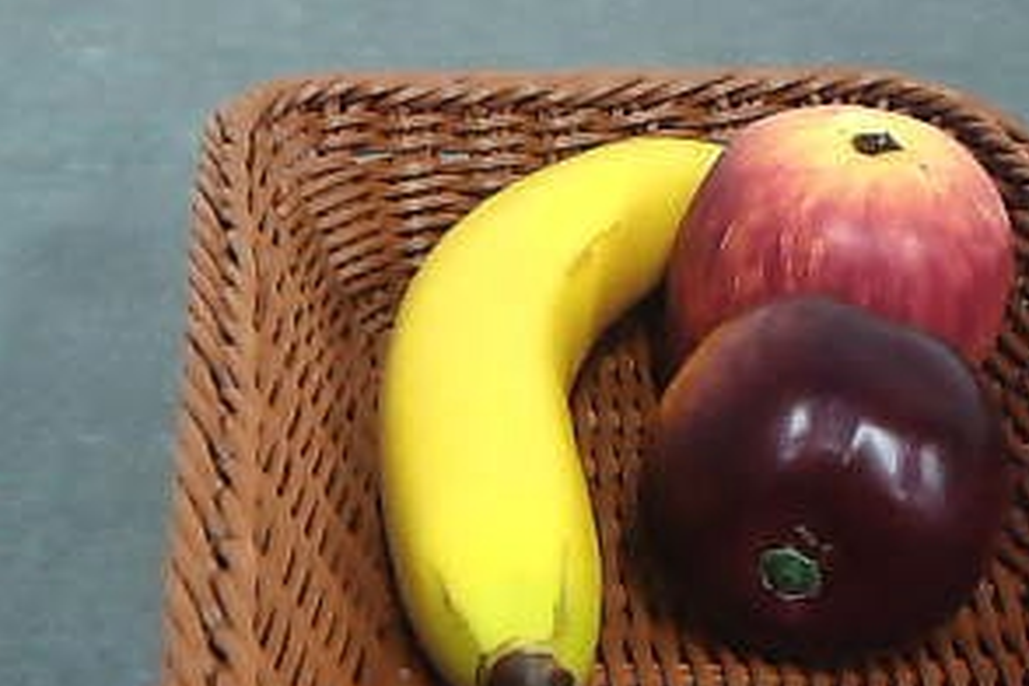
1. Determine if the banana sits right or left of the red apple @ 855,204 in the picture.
left
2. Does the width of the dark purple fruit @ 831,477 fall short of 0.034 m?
No
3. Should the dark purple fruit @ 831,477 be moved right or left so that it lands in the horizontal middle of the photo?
left
